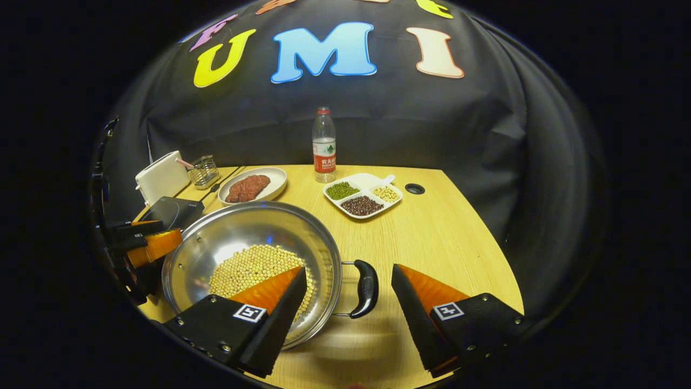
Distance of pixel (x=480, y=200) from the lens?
51 cm
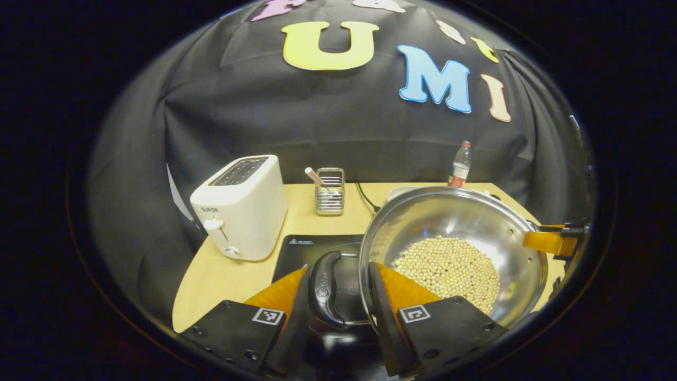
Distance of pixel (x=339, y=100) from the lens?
45 cm
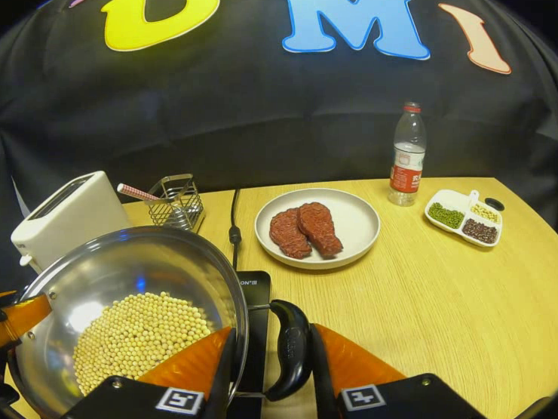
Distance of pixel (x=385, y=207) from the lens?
44 cm
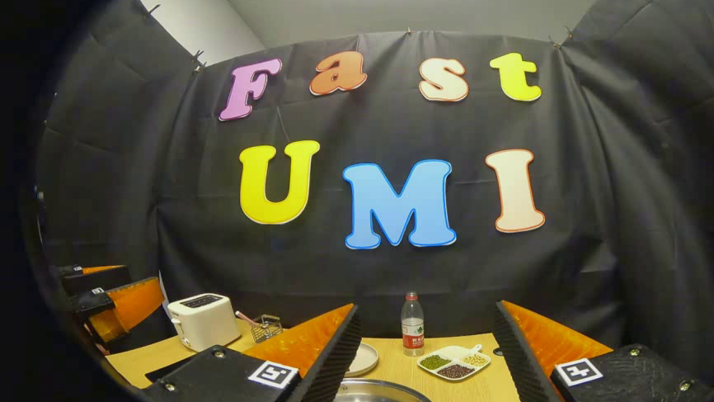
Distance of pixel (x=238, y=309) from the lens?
85 cm
